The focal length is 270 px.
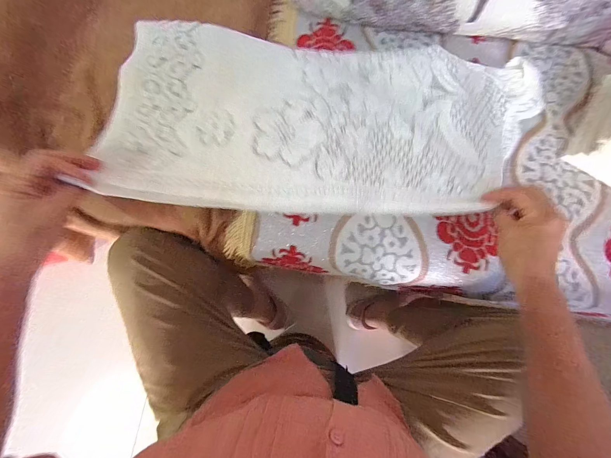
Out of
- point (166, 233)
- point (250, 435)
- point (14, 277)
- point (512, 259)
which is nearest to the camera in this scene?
point (250, 435)

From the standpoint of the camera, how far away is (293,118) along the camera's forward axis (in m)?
0.397

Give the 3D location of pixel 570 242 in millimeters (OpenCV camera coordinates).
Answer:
(444, 22, 451)

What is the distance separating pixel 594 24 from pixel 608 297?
486 millimetres

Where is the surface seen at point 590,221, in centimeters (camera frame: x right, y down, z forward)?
(48.8, -1.3, 46.0)

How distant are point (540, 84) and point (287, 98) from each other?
1.563ft

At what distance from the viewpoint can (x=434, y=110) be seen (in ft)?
1.394

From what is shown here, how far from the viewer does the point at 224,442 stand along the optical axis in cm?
23.0

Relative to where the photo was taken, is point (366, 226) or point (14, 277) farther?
point (366, 226)

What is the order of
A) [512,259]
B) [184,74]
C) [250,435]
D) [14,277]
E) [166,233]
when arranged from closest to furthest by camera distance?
[250,435]
[14,277]
[512,259]
[184,74]
[166,233]

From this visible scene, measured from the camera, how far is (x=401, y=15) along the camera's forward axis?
1.550 feet

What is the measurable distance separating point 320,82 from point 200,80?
0.187 m

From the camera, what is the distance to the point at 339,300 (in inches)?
32.66

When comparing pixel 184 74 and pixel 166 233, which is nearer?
pixel 184 74

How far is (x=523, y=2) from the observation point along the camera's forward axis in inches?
17.06

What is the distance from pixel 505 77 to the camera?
488 mm

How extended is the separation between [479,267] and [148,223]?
1.814 feet

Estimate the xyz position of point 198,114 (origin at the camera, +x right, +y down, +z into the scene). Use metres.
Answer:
(-0.161, -0.172, 0.402)

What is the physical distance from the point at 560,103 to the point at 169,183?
692 mm

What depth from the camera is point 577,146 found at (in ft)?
1.500

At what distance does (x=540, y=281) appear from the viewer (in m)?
0.321

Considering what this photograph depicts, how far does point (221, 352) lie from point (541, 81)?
0.749 m

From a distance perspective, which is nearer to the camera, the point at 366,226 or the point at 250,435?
the point at 250,435
